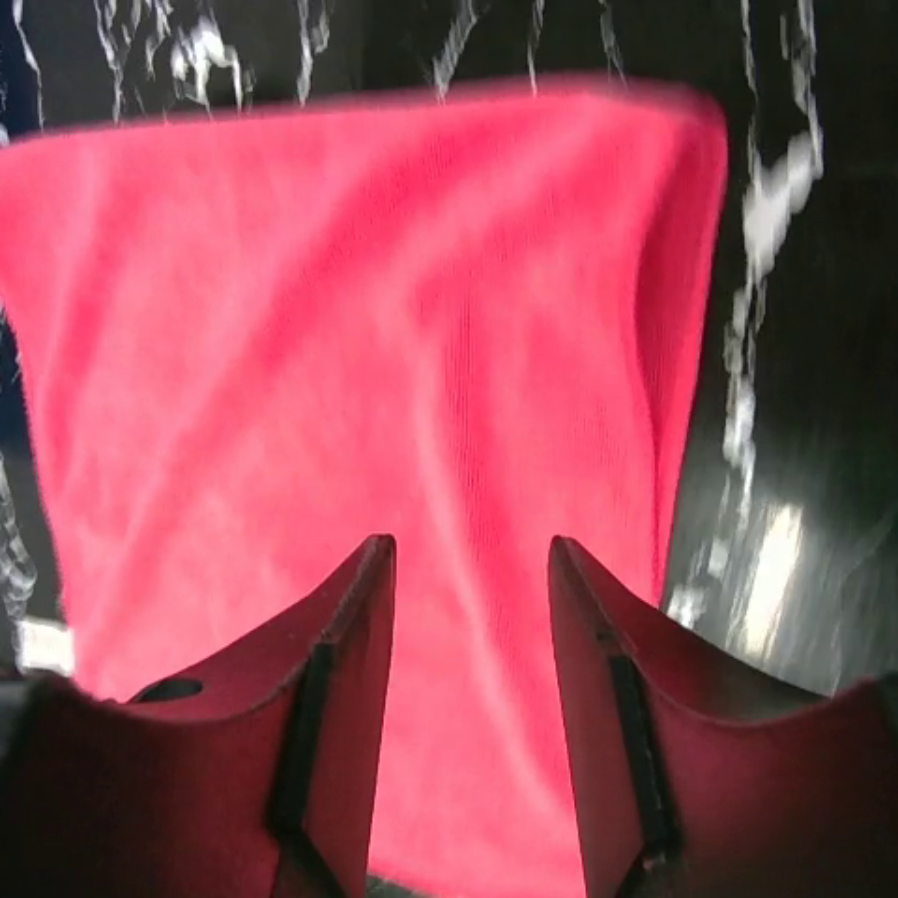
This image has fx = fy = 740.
How far must the jaws travel forward to reach the level of the towel near (315, 328), in metres? Return JSON. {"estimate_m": 0.113}
Should you shift left or right to be lined up with the towel near (315, 328)? Return JSON. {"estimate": "left"}
